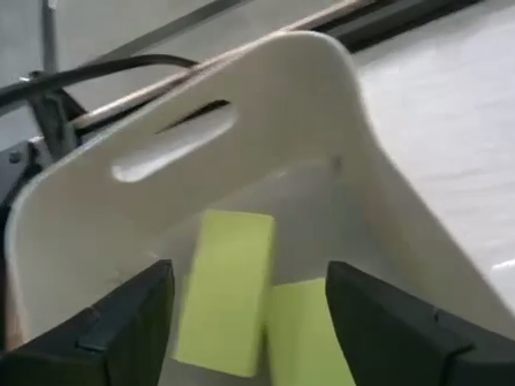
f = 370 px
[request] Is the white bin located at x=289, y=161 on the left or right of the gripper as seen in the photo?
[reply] right
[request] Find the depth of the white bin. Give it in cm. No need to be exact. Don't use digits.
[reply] nineteen centimetres
